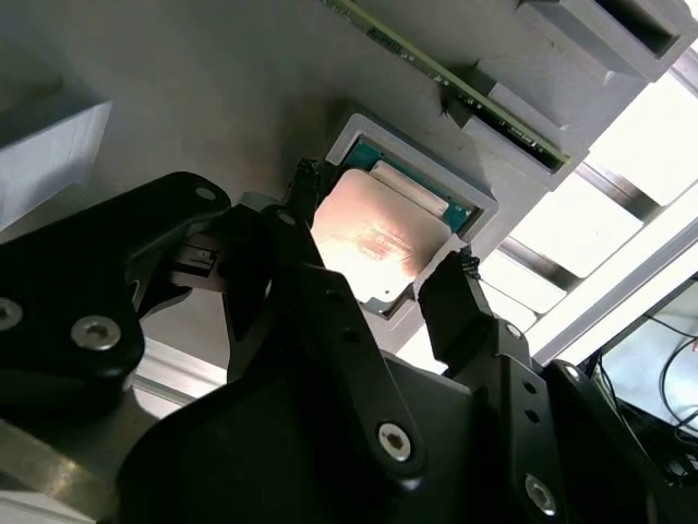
From the lens, the spot at x=692, y=198 is about sixteen centimetres away.
A straight line from the spot at x=584, y=167 to the spot at x=103, y=324 would be sixteen centimetres long.
From the camera, the spot at x=447, y=198 is more distant than the spot at x=103, y=324 by eight centimetres.
